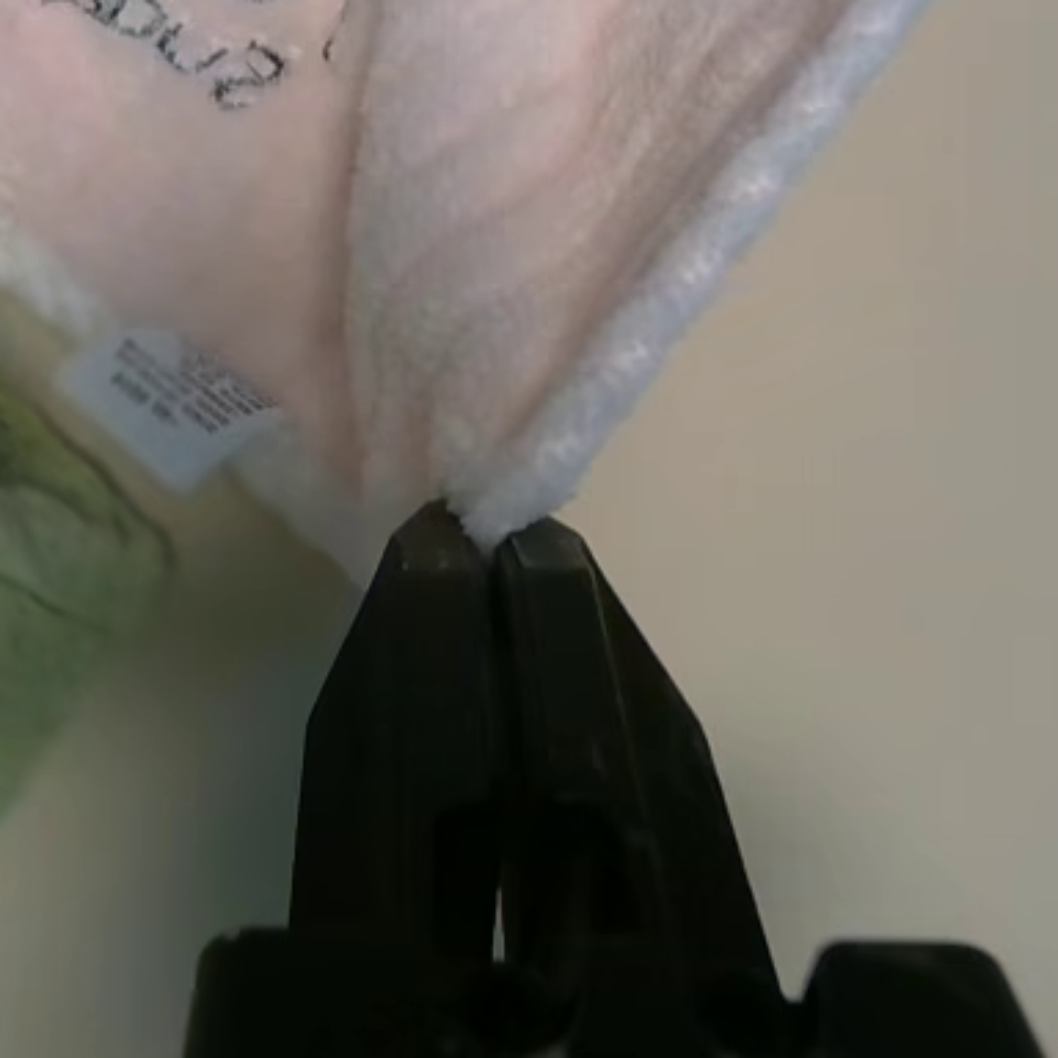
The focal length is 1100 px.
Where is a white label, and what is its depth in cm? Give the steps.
Location: (163, 392)
Opposite edges: (105, 340), (232, 459)
Span in pixels = √((232 − 105)² + (459 − 340)²) = 174 px
Physical span ≈ 2.7 cm
Distance from the camera = focal length × physical span ÷ span in pixels = 1100 × 2.7 ÷ 174 = 17.1 cm
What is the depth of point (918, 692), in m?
0.160
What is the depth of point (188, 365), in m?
0.169
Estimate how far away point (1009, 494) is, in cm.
16.3
